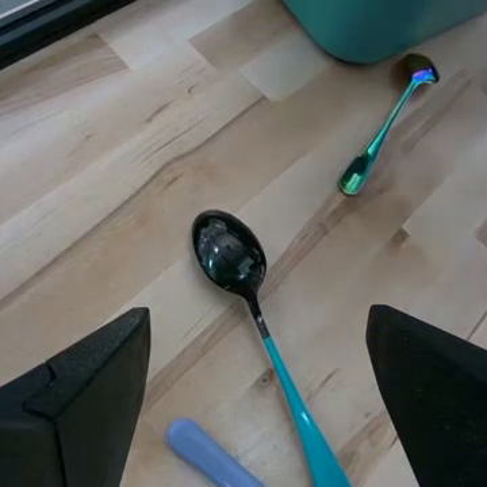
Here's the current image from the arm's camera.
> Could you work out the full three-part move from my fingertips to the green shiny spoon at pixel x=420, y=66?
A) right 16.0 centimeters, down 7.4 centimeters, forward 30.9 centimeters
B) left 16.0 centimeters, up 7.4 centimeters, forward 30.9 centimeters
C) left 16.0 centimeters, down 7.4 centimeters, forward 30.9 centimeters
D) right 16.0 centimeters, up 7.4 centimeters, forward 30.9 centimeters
D) right 16.0 centimeters, up 7.4 centimeters, forward 30.9 centimeters
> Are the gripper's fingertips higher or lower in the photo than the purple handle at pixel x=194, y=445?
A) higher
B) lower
A) higher
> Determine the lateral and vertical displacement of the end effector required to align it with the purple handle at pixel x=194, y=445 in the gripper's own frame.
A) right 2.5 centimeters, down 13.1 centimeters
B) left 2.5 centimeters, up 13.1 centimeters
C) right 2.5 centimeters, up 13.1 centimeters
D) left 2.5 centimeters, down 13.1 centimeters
D) left 2.5 centimeters, down 13.1 centimeters
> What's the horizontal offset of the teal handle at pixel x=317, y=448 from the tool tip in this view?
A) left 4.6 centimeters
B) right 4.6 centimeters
B) right 4.6 centimeters
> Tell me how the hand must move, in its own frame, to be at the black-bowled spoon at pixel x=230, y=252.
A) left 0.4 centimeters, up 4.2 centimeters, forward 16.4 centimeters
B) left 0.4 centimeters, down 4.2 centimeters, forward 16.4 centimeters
B) left 0.4 centimeters, down 4.2 centimeters, forward 16.4 centimeters
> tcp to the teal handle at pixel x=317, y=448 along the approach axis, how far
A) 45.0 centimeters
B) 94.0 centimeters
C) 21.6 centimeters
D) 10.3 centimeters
D) 10.3 centimeters
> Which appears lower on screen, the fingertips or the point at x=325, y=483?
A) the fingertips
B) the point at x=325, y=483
B) the point at x=325, y=483
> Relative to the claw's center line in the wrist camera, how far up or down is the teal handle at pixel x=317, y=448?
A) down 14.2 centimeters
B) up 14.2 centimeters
A) down 14.2 centimeters
